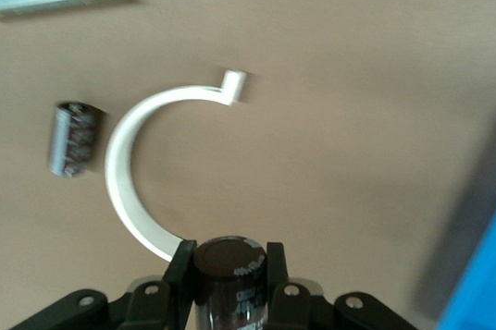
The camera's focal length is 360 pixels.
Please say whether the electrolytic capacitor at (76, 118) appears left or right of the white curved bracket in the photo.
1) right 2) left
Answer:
2)
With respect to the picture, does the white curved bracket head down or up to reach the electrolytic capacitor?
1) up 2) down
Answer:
1)
